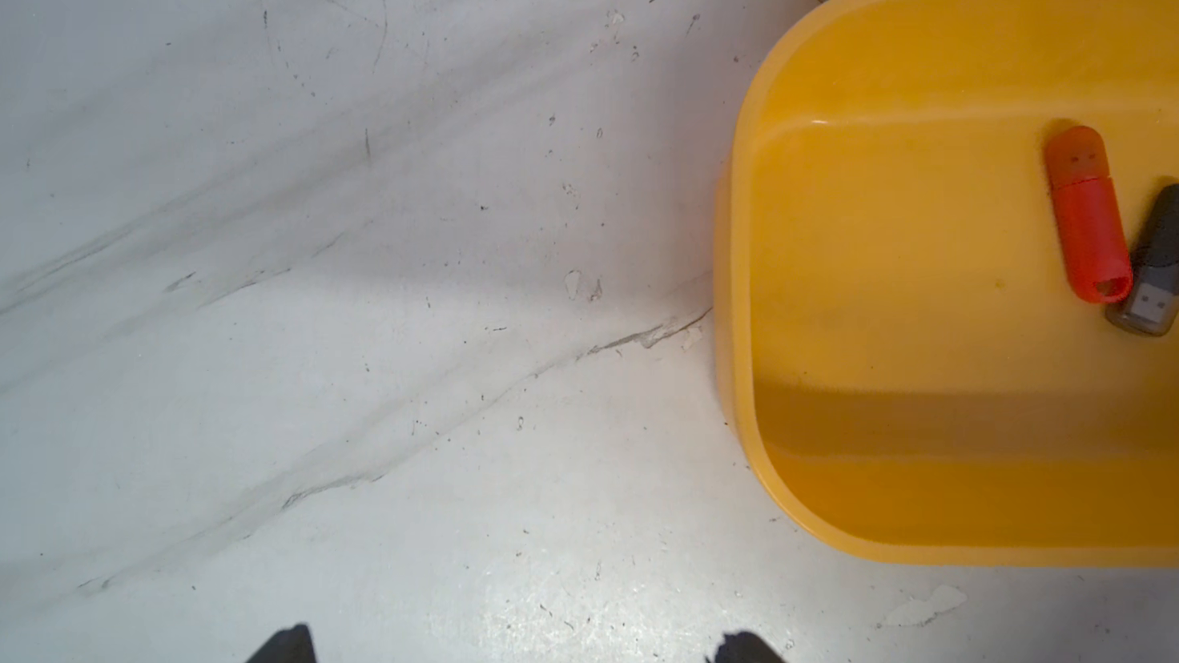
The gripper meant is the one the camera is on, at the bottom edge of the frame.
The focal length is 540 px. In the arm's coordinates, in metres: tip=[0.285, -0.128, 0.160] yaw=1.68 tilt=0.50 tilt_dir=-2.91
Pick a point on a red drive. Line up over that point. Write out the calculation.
Red drive: pixel (1086, 208)
Going straight down, the gripper lands at: (547, 489)
Error right in the picture ≈ 0.208 m
Error up in the picture ≈ 0.105 m
Picture right, in the arm's axes = (cos(yaw), sin(yaw)) = (cos(1.68), sin(1.68)) = (-0.109, 0.994)
Picture up, in the arm's axes = (-sin(yaw), cos(yaw)) = (-0.994, -0.109)
Move = error right × picture right + error up × picture up = 0.208 × (-0.109, 0.994) + 0.105 × (-0.994, -0.109) = (-0.127, 0.195) m
Target = tip + move = (0.285, -0.128) + (-0.127, 0.195) = (0.158, 0.067) m
Distance to move = √((-0.127)² + 0.195²) = 0.233 m
Lined up before moving (within 0.02 m)? 0.233 ≥ 0.02, so no
